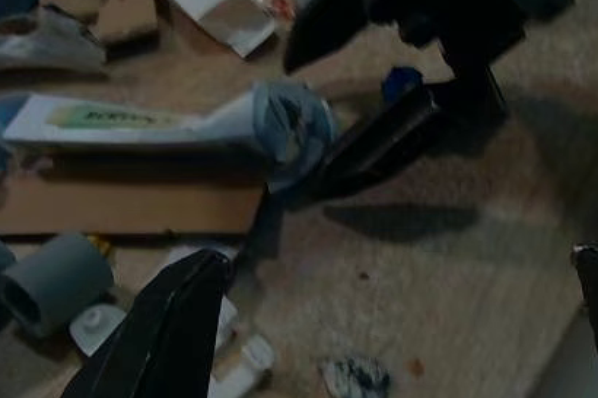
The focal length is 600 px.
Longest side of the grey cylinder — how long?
3.9cm or so.
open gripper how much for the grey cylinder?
I'd put it at 2.7cm.
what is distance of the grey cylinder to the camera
21.2cm from the camera.
